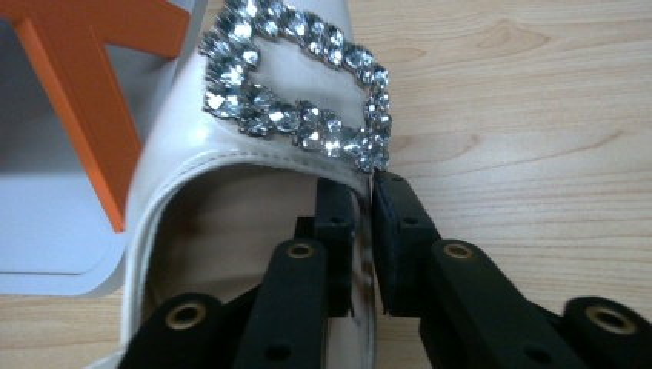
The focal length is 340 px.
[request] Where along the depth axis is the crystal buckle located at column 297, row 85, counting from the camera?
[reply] Approx. 92 mm
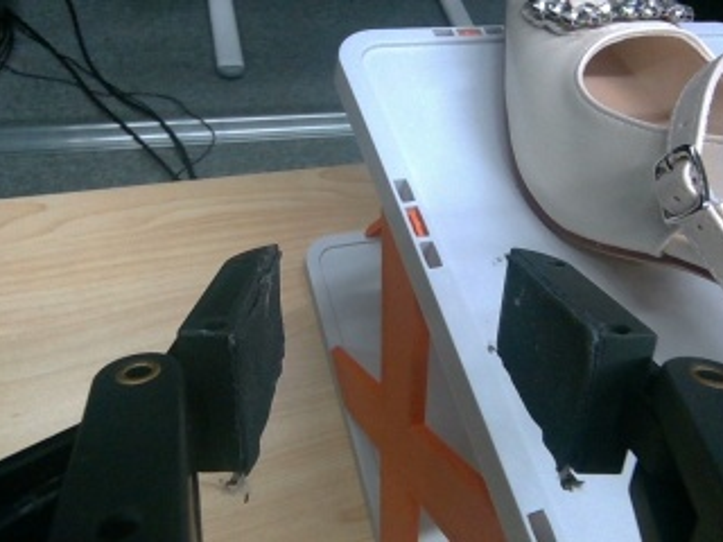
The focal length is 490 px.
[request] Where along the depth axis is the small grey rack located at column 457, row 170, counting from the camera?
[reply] Approx. 181 mm
